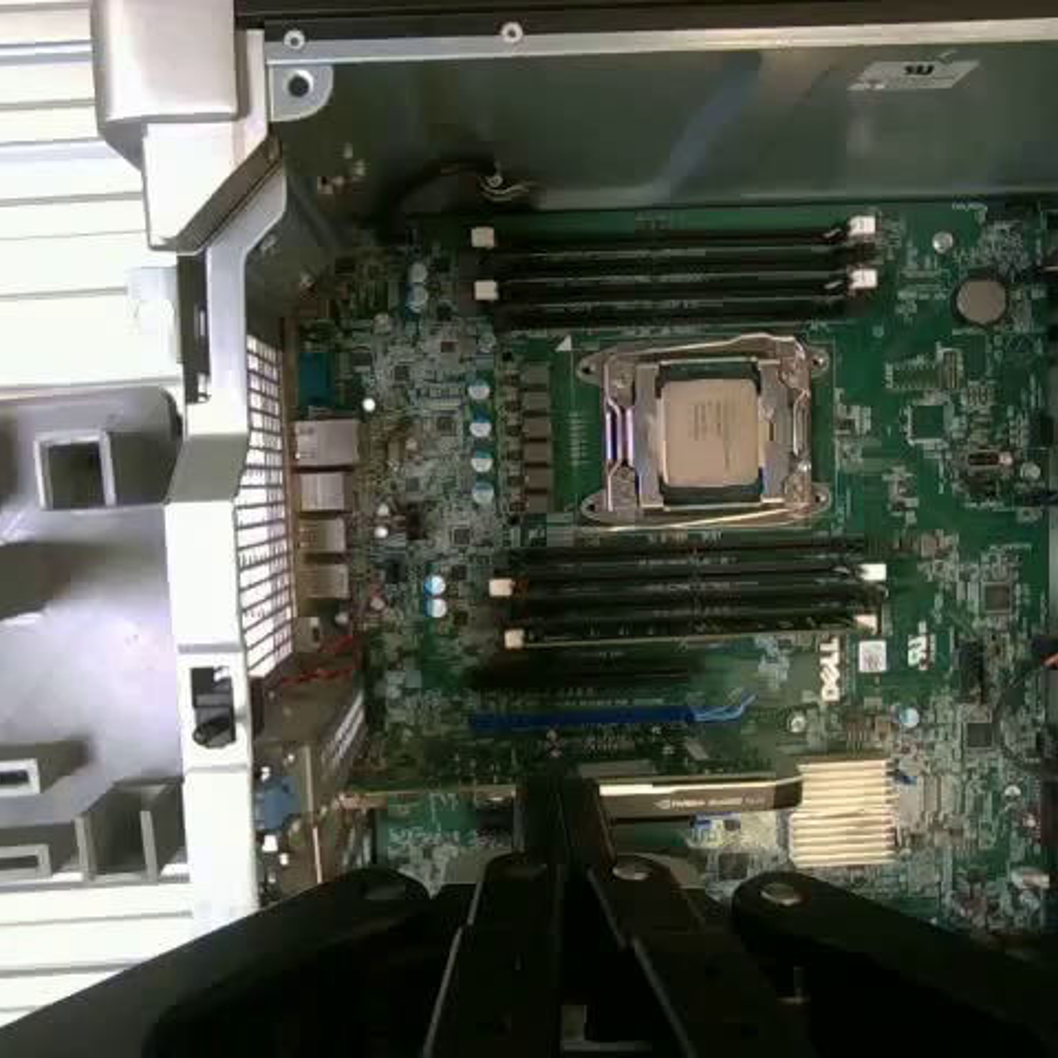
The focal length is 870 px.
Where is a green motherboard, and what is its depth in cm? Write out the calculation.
Pixel: (472, 397)
Edges: (346, 582), (1047, 564)
Apparent size = sqrt((1047 - 346)^2 + (582 - 564)^2) = 701 px
Real size: about 28.7 cm
Distance = focal length * real size / apparent size = 870 * 28.7 / 701 = 35.6 cm
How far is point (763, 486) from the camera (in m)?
0.347
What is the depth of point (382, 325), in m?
0.348
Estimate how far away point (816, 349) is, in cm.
35.0
